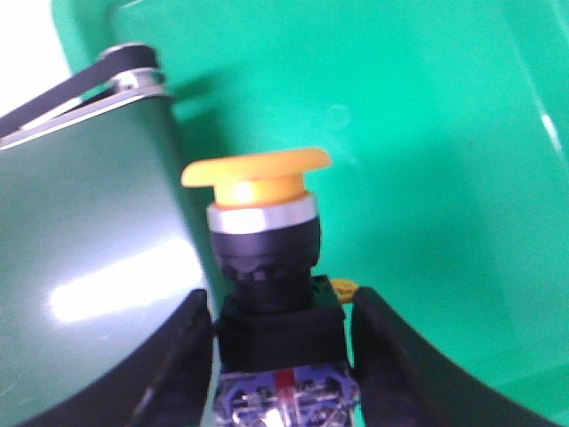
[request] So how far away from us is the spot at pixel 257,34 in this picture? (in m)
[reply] Roughly 0.272 m from the viewpoint.
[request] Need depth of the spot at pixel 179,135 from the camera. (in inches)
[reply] That's 8.1 in.
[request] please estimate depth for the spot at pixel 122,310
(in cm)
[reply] Depth: 19.8 cm.
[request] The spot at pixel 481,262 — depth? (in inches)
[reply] Roughly 10.0 in from the viewpoint.
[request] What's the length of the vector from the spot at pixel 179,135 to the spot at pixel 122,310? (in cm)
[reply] It comes to 8.3 cm.
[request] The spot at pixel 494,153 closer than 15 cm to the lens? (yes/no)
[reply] No.
